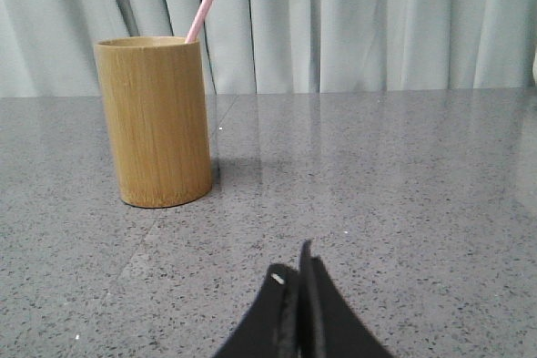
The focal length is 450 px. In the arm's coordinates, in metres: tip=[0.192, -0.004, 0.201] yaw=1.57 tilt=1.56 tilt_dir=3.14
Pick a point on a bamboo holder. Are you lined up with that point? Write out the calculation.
Bamboo holder: pixel (156, 120)
Where the gripper would land if it went straight down: below the image
Error right in the image ≈ -0.106 m
Error up in the image ≈ 0.239 m
Image right, in the arm's axes = (cos(yaw), sin(yaw)) = (cos(1.57), sin(1.57)) = (0.001, 1.000)
Image up, in the arm's axes = (-sin(yaw), cos(yaw)) = (-1.000, 0.001)
Move = error right × image right + error up × image up = -0.106 × (0.001, 1.000) + 0.239 × (-1.000, 0.001) = (-0.239, -0.106) m
New position = tip + move = (0.192, -0.004) + (-0.239, -0.106) = (-0.047, -0.110) m
Length of the move = √((-0.239)² + (-0.106)²) = 0.261 m
Lined up (within 0.02 m)? 0.261 ≥ 0.02, so no
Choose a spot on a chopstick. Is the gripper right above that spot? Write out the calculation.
Chopstick: pixel (207, 3)
Where the gripper would land if it went straight down: below the image
Error right in the image ≈ -0.065 m
Error up in the image ≈ 0.295 m
Image right, in the arm's axes = (cos(yaw), sin(yaw)) = (cos(1.57), sin(1.57)) = (0.001, 1.000)
Image up, in the arm's axes = (-sin(yaw), cos(yaw)) = (-1.000, 0.001)
Move = error right × image right + error up × image up = -0.065 × (0.001, 1.000) + 0.295 × (-1.000, 0.001) = (-0.295, -0.065) m
New position = tip + move = (0.192, -0.004) + (-0.295, -0.065) = (-0.103, -0.069) m
Length of the move = √((-0.295)² + (-0.065)²) = 0.302 m
Lined up (within 0.02 m)? 0.302 ≥ 0.02, so no
